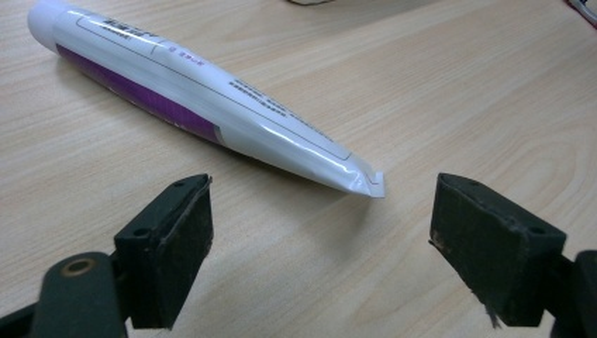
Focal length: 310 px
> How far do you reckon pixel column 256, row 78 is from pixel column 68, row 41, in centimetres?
roughly 9.7 cm
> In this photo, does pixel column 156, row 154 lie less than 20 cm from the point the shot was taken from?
yes
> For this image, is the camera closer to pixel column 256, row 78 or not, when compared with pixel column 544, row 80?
yes
